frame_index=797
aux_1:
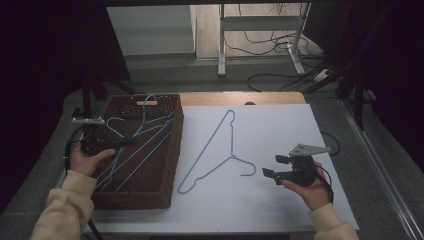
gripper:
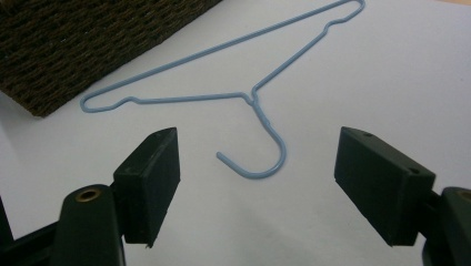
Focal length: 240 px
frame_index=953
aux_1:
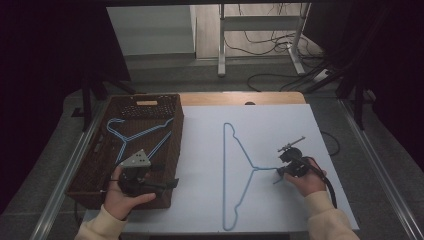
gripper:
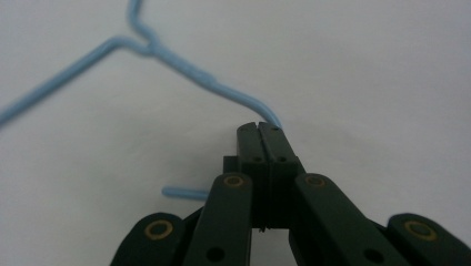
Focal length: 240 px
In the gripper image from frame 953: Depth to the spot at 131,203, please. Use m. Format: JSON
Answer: {"answer_m": 0.114}
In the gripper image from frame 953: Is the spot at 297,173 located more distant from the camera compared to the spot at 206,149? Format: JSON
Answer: {"answer": false}
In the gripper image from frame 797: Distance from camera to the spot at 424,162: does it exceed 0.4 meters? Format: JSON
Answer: {"answer": false}
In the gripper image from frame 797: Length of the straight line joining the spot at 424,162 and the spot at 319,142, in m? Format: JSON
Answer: {"answer_m": 0.077}
